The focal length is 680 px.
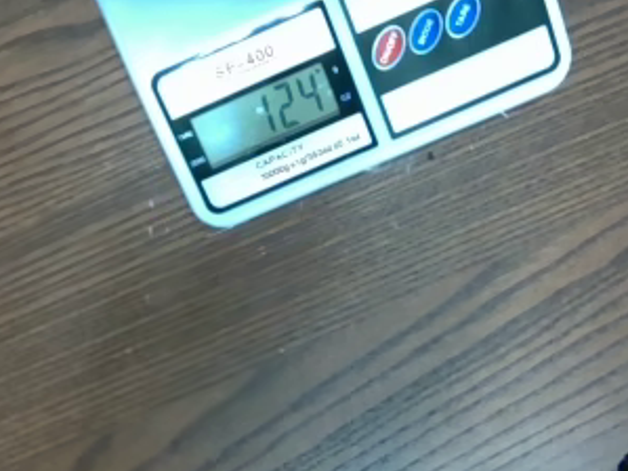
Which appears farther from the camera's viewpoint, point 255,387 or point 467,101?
point 255,387

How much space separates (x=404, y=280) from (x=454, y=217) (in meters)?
0.033

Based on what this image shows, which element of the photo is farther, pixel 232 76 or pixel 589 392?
pixel 589 392

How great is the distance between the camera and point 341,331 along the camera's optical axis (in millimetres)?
285

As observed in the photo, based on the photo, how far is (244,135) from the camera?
0.256 meters

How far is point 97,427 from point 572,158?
227 mm

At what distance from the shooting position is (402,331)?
0.286m

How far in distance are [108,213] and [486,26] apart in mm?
162

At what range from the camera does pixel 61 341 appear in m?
0.280

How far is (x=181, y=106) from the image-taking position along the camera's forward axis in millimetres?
251

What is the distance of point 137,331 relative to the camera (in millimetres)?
281

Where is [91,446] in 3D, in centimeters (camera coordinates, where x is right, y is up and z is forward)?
(-9.6, -9.1, 28.7)

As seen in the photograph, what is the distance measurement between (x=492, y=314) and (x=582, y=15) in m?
0.123

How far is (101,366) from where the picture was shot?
282 mm

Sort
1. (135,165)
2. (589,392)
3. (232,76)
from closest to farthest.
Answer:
(232,76) → (135,165) → (589,392)

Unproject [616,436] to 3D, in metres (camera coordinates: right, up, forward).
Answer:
(0.131, -0.087, 0.296)

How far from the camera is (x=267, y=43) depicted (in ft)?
0.815

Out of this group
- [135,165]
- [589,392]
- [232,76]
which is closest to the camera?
[232,76]

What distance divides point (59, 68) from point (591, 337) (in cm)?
24.3

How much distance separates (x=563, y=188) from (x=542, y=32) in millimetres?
63

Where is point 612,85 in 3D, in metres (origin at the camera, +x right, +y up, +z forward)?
(0.118, 0.059, 0.276)

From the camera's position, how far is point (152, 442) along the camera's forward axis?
0.943 feet

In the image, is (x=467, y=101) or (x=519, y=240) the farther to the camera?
(x=519, y=240)
